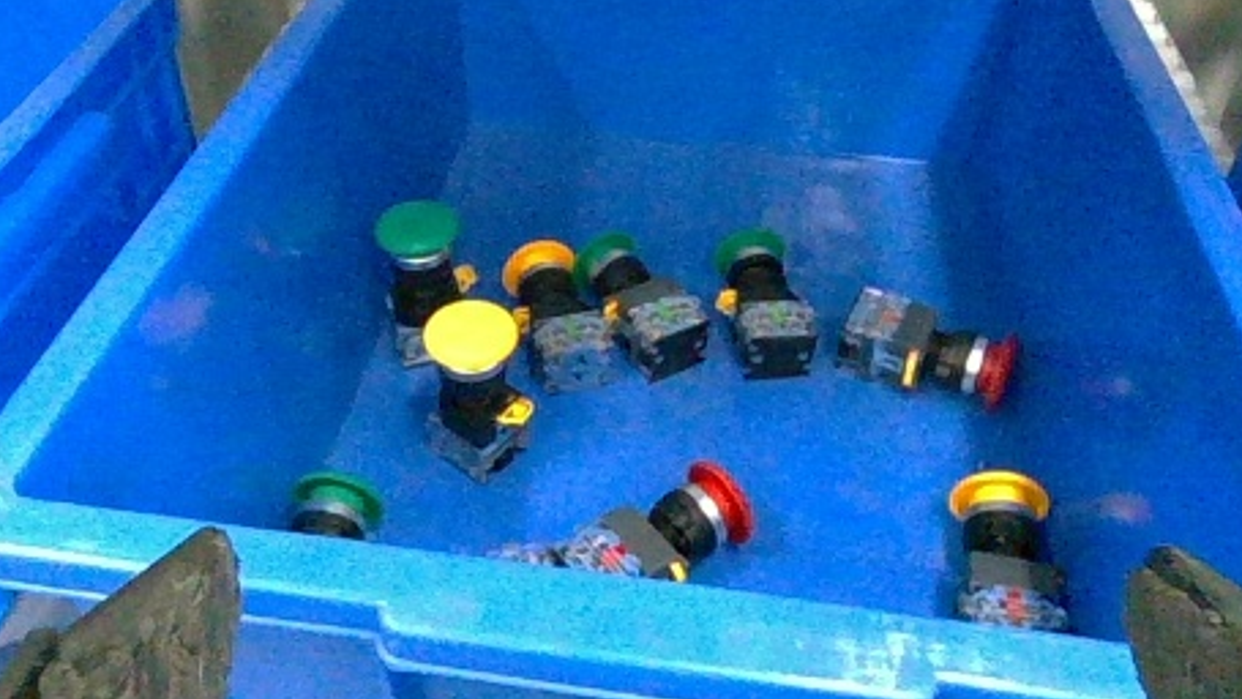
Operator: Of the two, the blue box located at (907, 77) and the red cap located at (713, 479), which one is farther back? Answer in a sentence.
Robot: Depth comparison of the blue box located at (907, 77) and the red cap located at (713, 479): the farther is the blue box.
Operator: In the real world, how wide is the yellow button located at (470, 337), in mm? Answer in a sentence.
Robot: A grasp on the yellow button located at (470, 337) requires a jaw opening of about 40 millimeters.
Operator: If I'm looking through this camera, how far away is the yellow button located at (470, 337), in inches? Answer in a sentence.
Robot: The yellow button located at (470, 337) appears at a camera distance of 18.3 inches.
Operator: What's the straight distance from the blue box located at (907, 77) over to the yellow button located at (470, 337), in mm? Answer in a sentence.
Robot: Measured point to point, the blue box located at (907, 77) and the yellow button located at (470, 337) are 351 millimeters apart.
